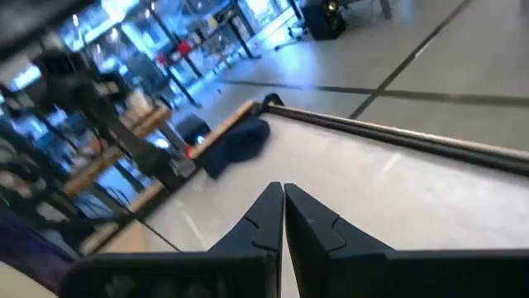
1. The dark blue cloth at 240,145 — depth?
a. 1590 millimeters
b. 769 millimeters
b
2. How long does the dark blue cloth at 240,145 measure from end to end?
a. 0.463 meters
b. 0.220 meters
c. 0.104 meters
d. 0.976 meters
b
